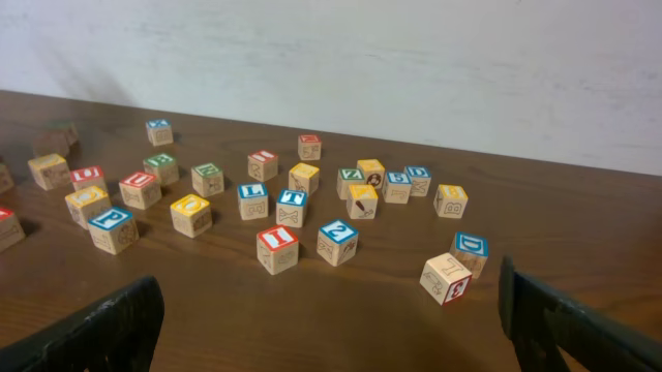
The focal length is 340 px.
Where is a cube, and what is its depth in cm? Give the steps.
Position in the image: (447, 275)
Endpoints: (427, 260), (462, 295)
Apparent size = sqrt((462 - 427)**2 + (295 - 260)**2) = 49 px
Real size ~ 4.6 cm
Distance = focal length * real size / apparent size = 340 * 4.6 / 49 = 31.9 cm
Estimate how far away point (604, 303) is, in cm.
32.6
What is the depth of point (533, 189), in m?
0.508
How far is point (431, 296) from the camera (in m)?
0.313
